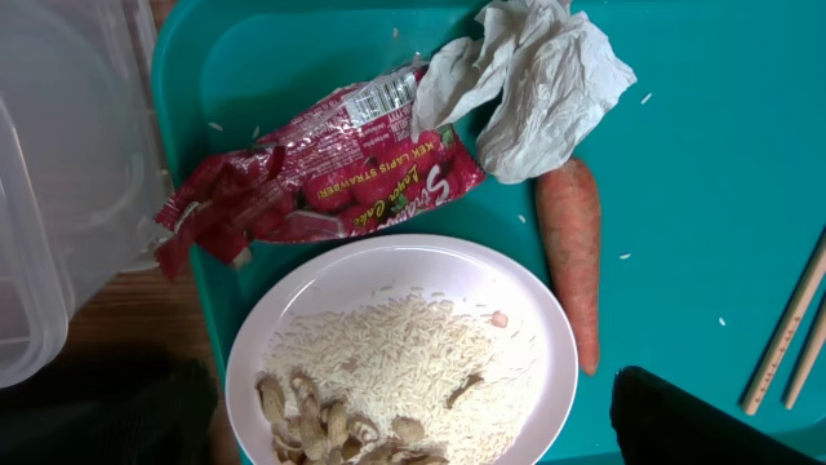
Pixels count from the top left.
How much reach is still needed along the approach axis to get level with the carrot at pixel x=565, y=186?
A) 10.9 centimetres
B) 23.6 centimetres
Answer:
A
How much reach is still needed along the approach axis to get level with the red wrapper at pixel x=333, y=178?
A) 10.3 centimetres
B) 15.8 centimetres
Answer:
A
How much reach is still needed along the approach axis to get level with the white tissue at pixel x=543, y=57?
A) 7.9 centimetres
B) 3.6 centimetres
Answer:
A
